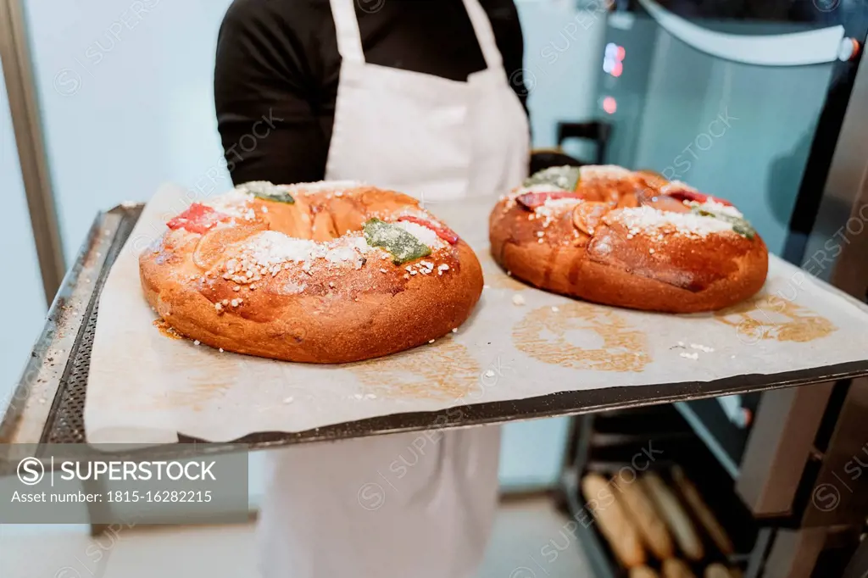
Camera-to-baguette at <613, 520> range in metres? 1.193m.
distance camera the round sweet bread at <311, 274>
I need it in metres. 0.750m.
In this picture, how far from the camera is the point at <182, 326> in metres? 0.753m.
